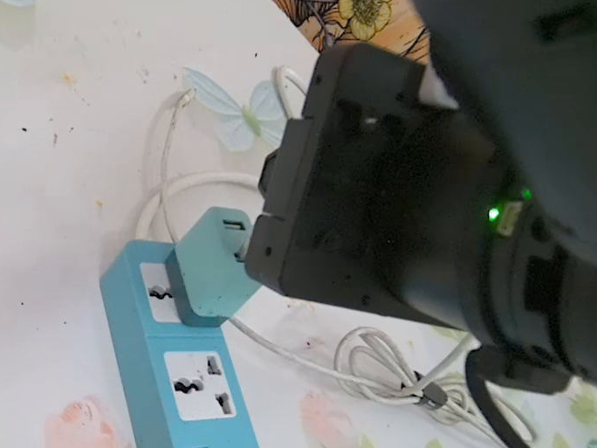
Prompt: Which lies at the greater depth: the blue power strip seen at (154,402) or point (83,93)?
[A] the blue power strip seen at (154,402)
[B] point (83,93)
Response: [B] point (83,93)

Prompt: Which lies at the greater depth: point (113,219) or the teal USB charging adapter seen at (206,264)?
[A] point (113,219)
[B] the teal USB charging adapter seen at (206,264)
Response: [A] point (113,219)

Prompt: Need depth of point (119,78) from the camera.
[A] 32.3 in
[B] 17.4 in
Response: [B] 17.4 in

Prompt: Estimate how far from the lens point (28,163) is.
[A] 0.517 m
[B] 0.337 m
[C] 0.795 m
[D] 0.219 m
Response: [B] 0.337 m

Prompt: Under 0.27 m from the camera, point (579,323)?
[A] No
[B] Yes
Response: [B] Yes

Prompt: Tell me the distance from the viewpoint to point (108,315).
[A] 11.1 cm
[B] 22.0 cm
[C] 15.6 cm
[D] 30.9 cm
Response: [D] 30.9 cm

